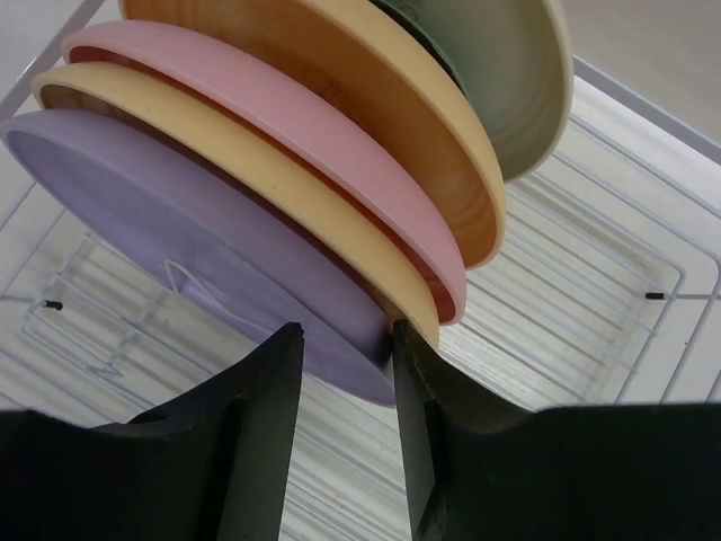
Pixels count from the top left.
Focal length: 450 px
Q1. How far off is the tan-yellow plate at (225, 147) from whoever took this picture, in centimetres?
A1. 10.8 centimetres

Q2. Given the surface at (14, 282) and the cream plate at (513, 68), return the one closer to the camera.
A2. the cream plate at (513, 68)

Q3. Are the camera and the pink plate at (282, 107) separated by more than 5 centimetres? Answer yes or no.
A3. yes

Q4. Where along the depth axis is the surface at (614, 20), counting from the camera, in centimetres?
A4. 30.7 centimetres

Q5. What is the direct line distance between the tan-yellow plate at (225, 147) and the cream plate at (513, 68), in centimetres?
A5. 12.9 centimetres

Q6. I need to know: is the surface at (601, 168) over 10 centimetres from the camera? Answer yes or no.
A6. yes

